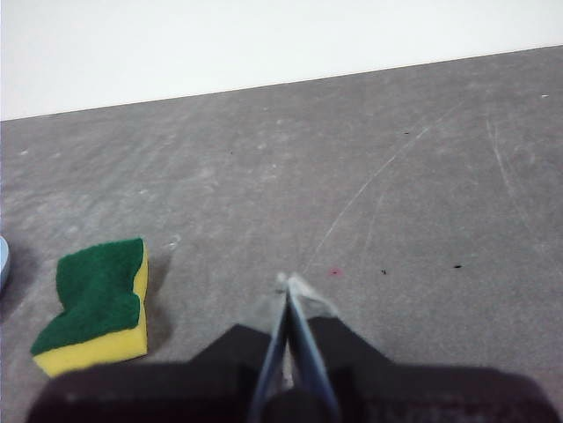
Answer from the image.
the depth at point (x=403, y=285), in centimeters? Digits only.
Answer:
28.8
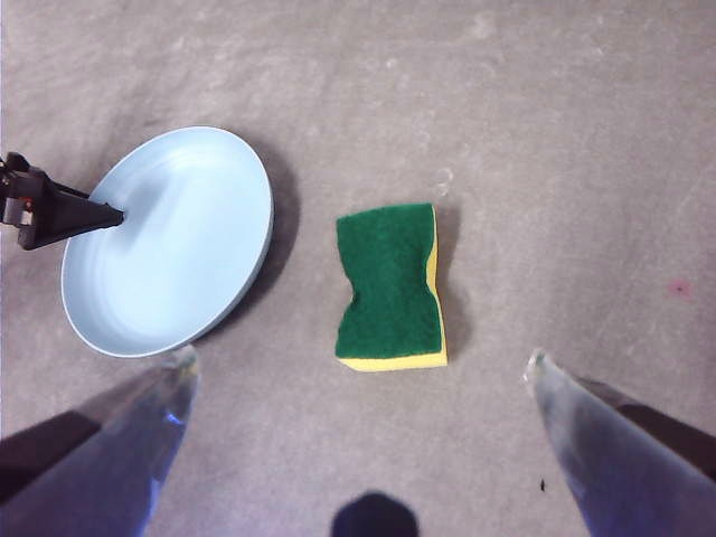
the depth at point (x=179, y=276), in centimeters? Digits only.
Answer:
41.4
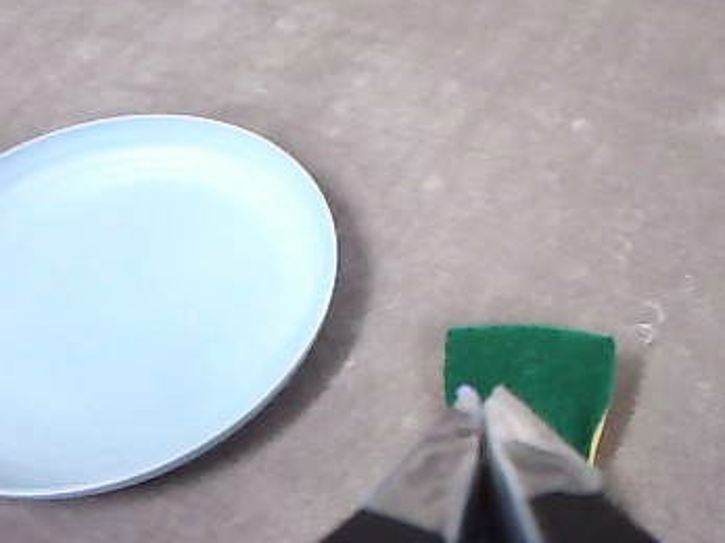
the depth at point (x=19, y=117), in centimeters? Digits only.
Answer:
53.5
